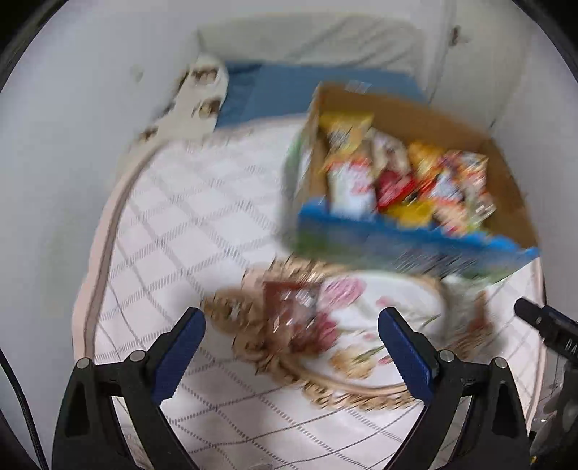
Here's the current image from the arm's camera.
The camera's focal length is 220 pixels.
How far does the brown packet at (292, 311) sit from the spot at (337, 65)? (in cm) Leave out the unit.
171.1

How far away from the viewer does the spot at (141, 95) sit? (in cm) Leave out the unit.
74.4

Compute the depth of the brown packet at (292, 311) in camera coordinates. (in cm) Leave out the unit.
23.7

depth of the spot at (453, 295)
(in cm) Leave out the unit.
22.7

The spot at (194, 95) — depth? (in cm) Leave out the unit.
99.8

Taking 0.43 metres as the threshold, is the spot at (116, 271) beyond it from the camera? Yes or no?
No.

